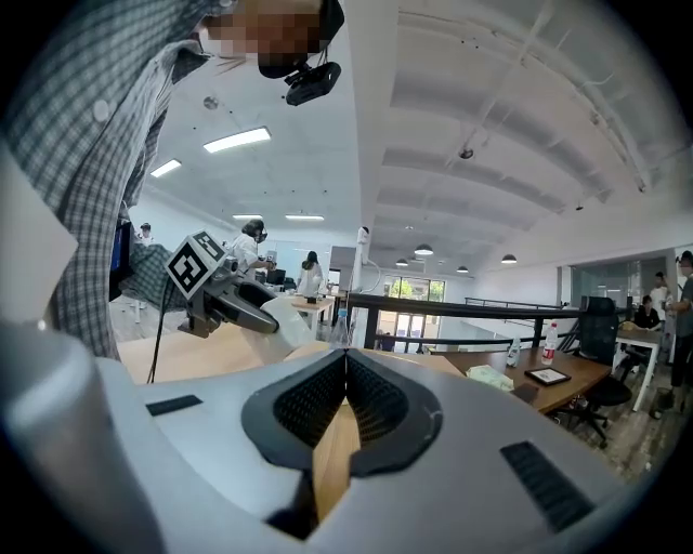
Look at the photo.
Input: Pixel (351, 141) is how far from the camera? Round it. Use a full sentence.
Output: Pixel (351, 141) is at a depth of 267 cm.
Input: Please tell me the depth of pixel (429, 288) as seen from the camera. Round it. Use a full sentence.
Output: The camera is separated from pixel (429, 288) by 578 cm.
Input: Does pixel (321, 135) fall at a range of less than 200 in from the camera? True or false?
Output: True.
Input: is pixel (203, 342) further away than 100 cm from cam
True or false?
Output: False.
